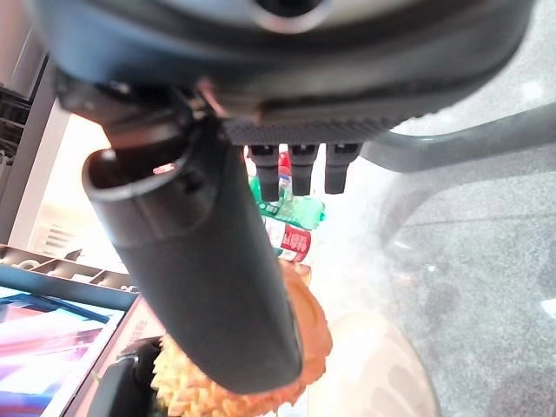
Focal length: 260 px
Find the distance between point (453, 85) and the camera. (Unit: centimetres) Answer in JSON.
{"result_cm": 4.9}
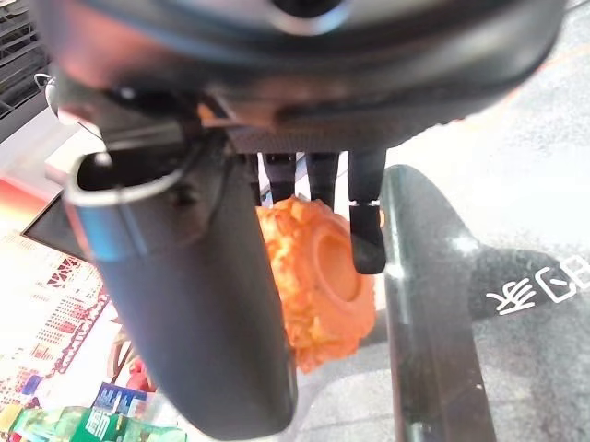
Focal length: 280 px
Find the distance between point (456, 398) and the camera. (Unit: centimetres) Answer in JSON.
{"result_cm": 15.4}
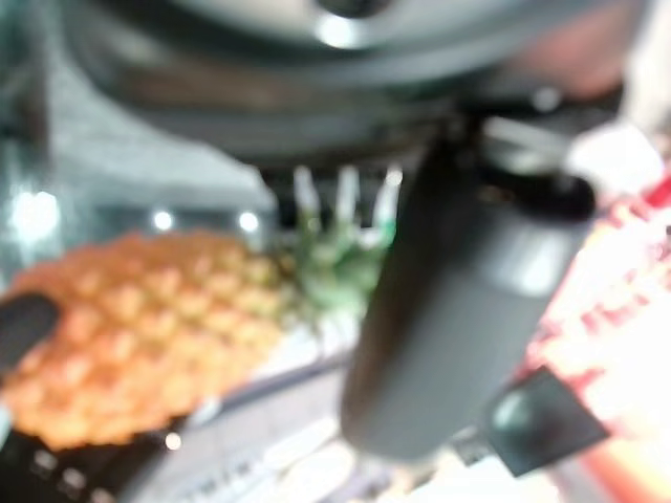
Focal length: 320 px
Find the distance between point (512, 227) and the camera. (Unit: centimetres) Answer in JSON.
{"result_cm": 7.5}
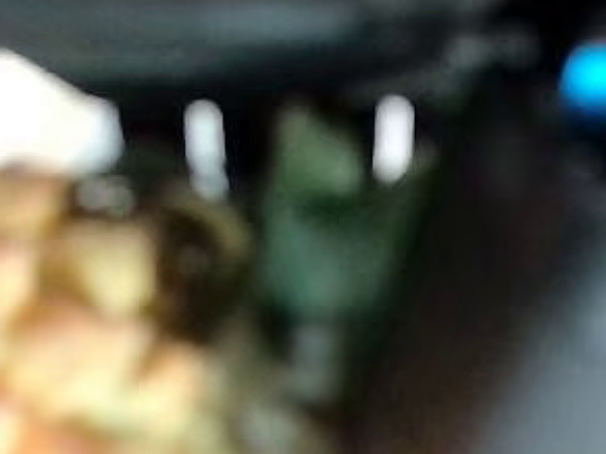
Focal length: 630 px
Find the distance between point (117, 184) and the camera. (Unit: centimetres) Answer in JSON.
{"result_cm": 8.7}
